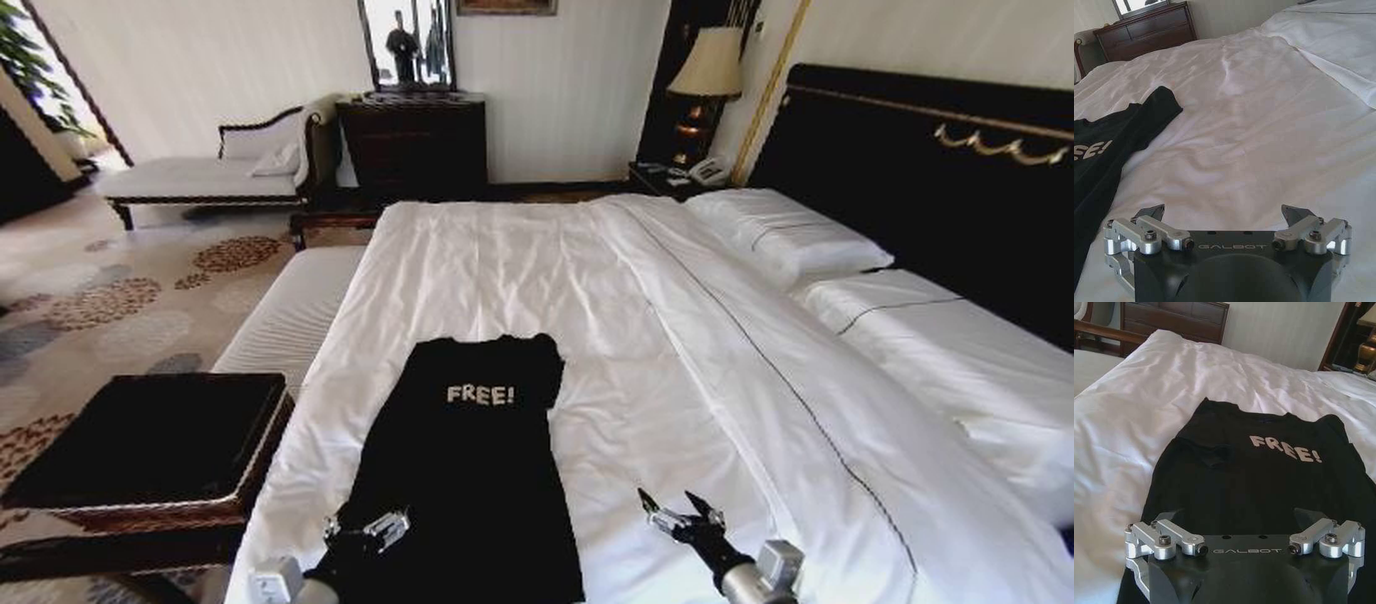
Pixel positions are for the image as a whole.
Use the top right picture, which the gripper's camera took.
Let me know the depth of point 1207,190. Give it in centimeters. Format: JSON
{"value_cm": 33.6}
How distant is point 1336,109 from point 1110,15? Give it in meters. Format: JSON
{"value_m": 3.612}
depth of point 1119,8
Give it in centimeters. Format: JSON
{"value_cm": 305.3}
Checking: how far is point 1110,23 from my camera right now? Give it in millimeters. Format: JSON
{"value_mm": 3167}
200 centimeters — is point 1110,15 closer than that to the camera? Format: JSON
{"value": false}
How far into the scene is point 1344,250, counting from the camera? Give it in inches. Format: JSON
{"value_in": 5.7}
